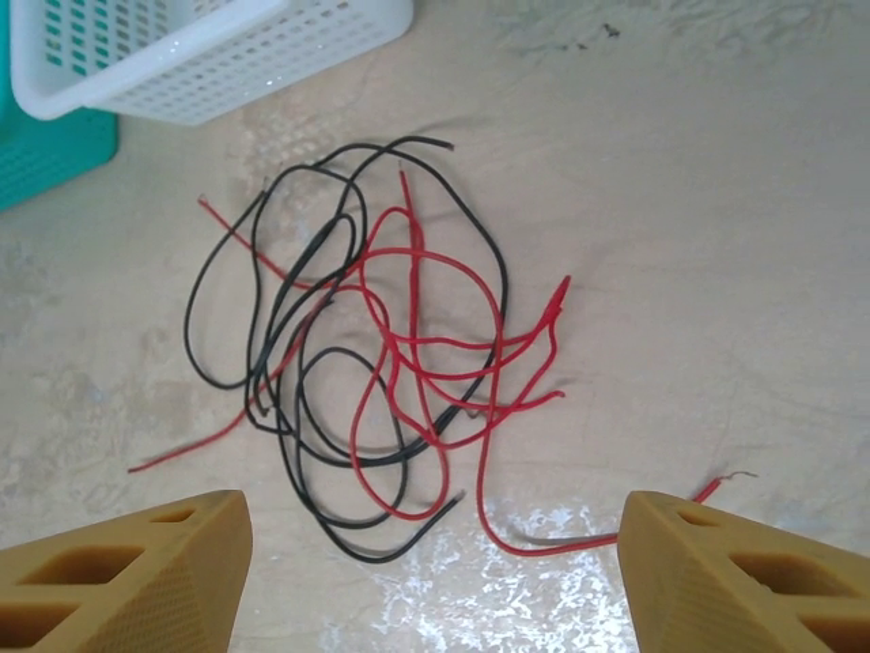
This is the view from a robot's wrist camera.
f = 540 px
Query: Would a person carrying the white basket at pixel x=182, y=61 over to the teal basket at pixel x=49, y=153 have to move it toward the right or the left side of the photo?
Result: Left
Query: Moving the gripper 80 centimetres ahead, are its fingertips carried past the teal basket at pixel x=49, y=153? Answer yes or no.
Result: Yes
